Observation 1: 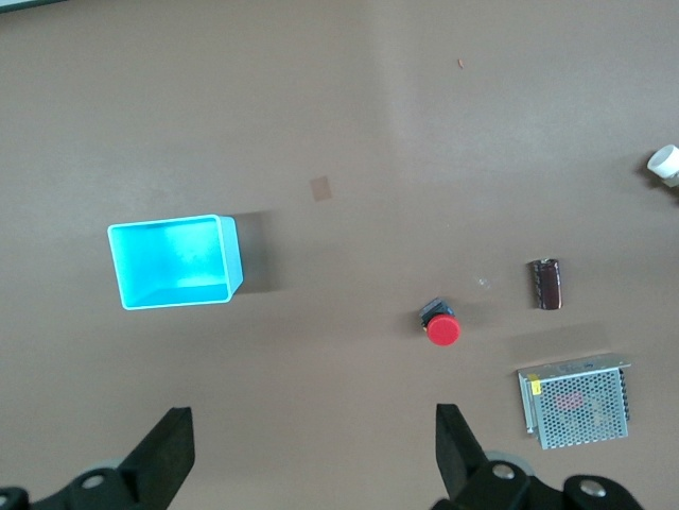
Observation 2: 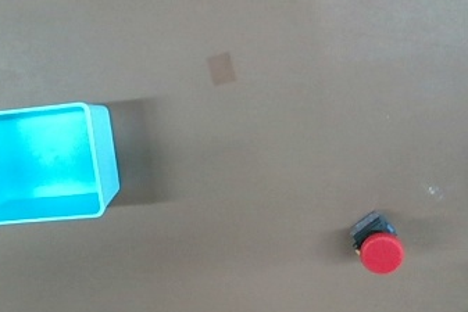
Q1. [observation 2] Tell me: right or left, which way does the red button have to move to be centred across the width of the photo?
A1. Left.

